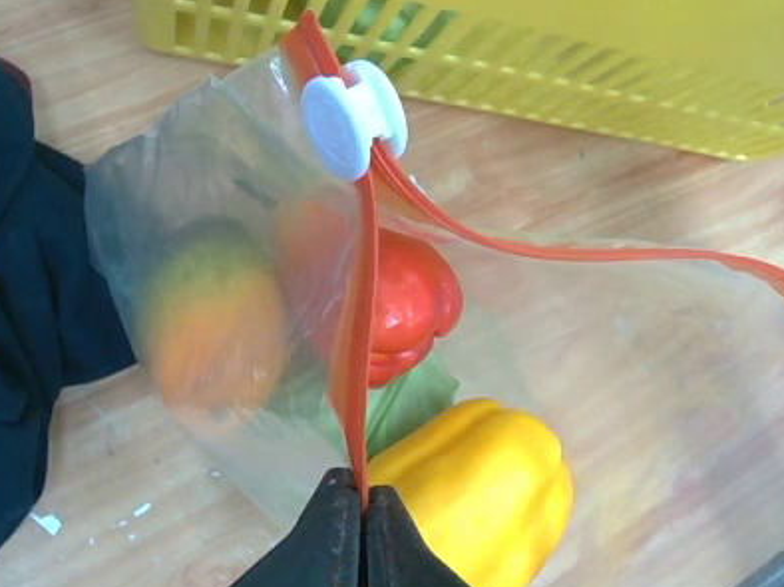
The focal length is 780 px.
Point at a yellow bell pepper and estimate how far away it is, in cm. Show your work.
Location: (480, 476)
Opposite edges: (426, 424), (552, 550)
Span in the image = sqrt((552 - 426)^2 + (550 - 424)^2) = 178 px
Physical span ≈ 6.6 cm
Distance from the camera = focal length * physical span / span in the image = 780 * 6.6 / 178 = 28.9 cm
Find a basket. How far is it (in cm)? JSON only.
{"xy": [719, 34], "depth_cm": 31.4}
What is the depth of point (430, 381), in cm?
32.8
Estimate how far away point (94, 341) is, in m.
0.339
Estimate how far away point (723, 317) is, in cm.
48.4
